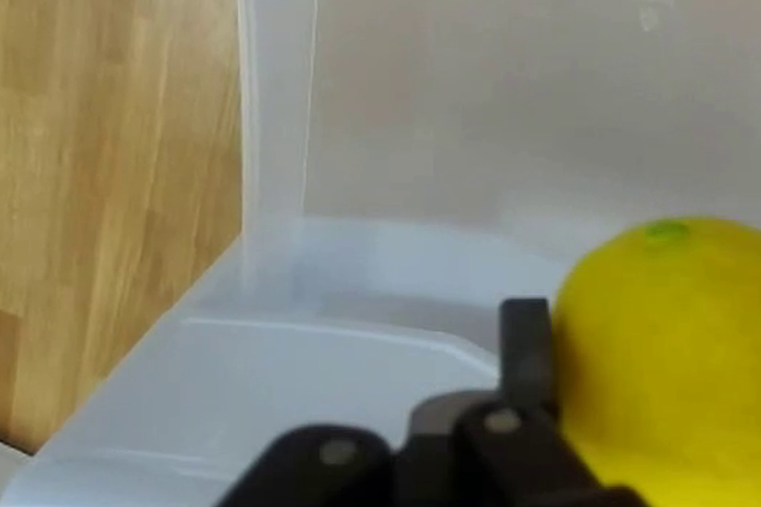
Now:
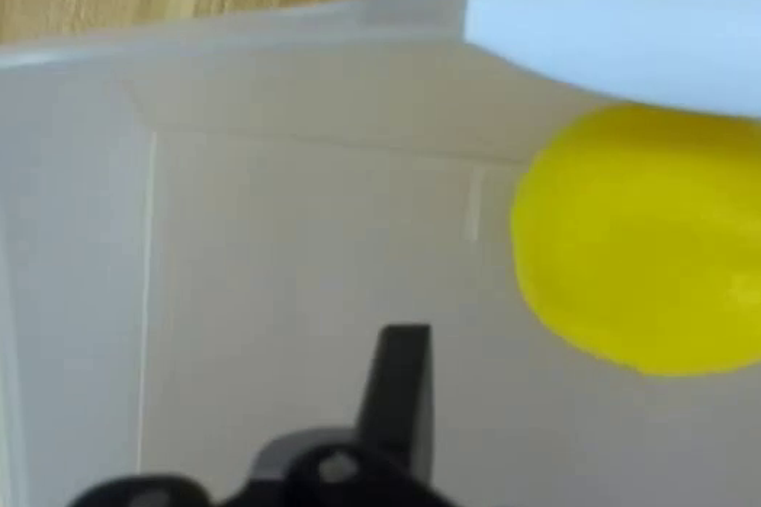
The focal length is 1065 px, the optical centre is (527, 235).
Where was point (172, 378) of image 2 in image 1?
[336, 13]
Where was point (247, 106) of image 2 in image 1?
out of view
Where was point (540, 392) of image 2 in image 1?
[577, 43]
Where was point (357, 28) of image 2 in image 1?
out of view
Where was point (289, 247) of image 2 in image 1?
out of view
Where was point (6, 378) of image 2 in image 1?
out of view
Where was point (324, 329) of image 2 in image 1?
out of view
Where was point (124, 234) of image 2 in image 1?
out of view
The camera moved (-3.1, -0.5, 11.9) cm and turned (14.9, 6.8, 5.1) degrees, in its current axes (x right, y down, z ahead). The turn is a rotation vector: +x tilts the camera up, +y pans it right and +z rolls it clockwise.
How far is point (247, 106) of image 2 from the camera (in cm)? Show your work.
Match in image 1: out of view, so can't triangulate
Depth ≈ 22.4 cm
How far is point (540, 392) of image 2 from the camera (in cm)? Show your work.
Match in image 1: (577, 43)
Lens distortion: small
Without the rotation = (577, 43) rotated by (-14.9, -6.8, -5.1) degrees = (445, 324)
Shift in x = 445 − 540 = -95 px
Pixels from centre = 445 − 527 = -82 px
Depth = (focal length × move right − pixels from centre × move ahead) / shift = (1065 × (-3.1) − (-82) × 11.9) / (-95) = (-3301.5 − (-975.8)) / (-95) = -2325.7 / (-95) = 24.5 cm
